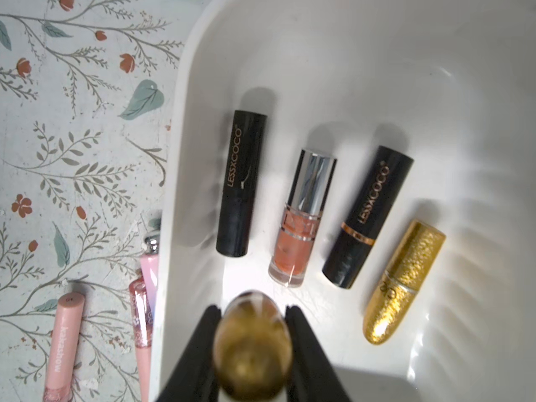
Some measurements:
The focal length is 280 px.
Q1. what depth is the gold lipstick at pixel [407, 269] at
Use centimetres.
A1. I'd say 16.3 cm.

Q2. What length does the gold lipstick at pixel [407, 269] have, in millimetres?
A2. 74 mm or so.

